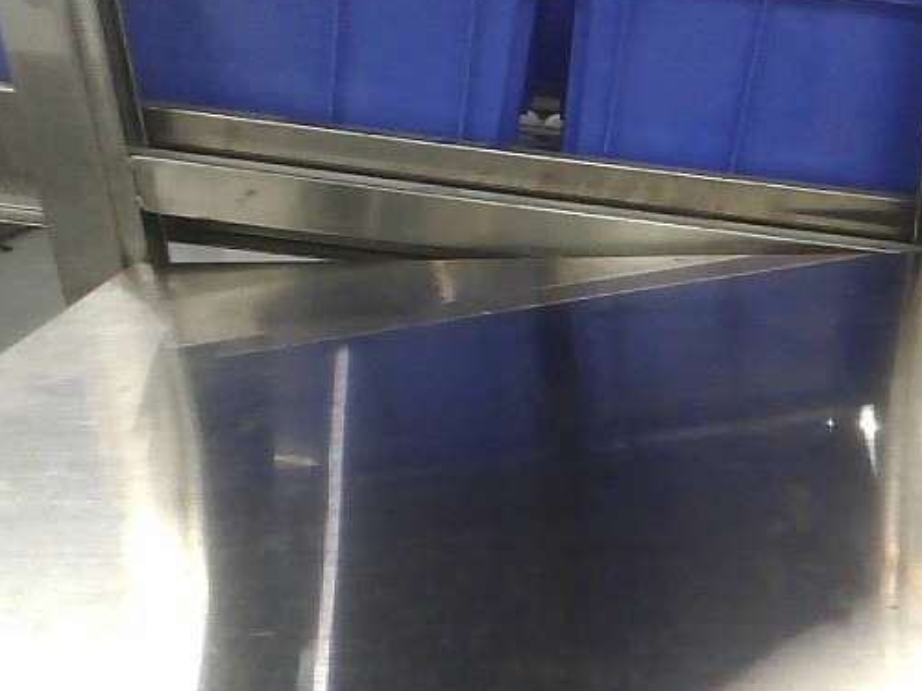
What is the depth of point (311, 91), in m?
0.700
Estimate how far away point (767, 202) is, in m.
0.690
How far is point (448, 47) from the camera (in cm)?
68.2
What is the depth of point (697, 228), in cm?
69.5
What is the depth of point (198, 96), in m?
0.704
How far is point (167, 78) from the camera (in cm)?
69.6
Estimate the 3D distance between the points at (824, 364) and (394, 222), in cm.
37.4
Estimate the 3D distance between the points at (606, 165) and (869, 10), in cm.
21.9
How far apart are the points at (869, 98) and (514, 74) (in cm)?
27.3
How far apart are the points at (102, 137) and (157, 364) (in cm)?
16.7
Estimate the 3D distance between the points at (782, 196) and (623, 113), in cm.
13.7
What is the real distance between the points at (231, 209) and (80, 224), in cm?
10.7
